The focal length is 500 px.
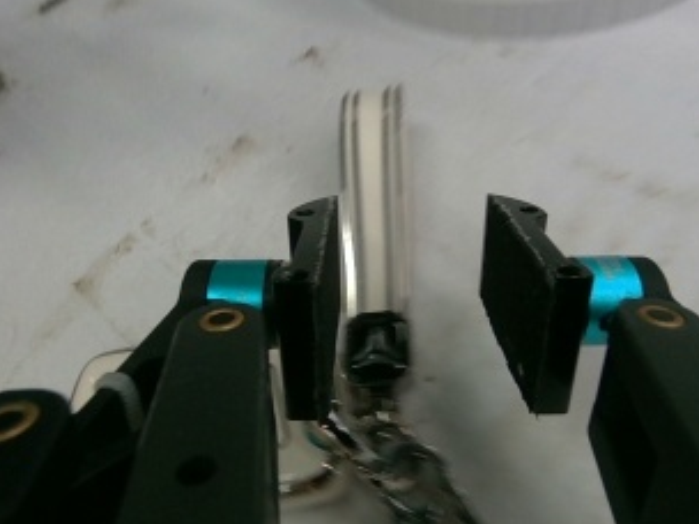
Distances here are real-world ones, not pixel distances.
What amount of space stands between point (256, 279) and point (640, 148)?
0.119m

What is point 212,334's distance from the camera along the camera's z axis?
0.235 ft

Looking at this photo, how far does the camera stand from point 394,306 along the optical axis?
126 mm

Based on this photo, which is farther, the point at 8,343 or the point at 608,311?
the point at 8,343

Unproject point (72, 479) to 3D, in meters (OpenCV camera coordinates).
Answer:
(-0.032, 0.025, 0.059)

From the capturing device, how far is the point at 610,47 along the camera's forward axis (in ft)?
0.540

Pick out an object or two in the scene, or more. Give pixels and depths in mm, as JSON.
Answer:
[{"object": "silver bar", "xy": [373, 198], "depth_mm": 140}]

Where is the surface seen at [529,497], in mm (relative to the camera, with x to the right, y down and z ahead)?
(37, 48, 100)

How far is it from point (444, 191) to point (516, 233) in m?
0.061

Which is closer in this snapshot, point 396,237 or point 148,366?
point 148,366

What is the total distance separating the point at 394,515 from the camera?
0.104m

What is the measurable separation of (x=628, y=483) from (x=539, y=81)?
13.5 cm

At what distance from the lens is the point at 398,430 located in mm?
111

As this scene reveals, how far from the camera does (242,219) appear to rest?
0.518 ft

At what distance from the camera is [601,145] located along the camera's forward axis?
14.3 centimetres

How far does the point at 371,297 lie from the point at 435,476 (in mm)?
44

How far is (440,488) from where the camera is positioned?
0.339 ft

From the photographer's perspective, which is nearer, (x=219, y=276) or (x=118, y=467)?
(x=118, y=467)
